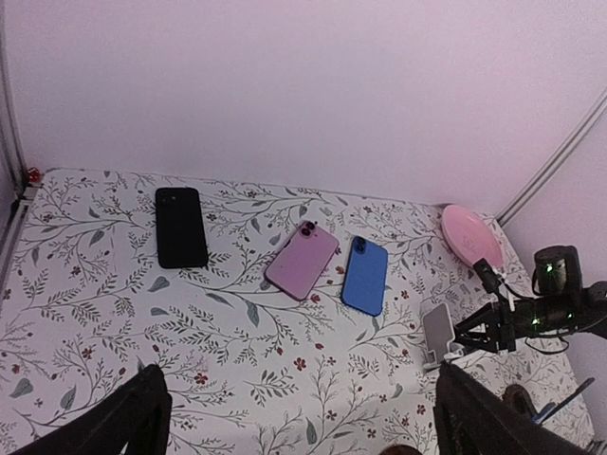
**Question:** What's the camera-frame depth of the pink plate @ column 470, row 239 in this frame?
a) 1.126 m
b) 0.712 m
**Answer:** b

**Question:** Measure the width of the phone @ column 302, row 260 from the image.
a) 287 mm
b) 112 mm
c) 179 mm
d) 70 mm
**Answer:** d

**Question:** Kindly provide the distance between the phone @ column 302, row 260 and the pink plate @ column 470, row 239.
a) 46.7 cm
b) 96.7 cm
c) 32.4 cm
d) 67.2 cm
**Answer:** a

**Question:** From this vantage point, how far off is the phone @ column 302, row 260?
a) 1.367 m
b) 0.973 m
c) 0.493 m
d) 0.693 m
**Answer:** c

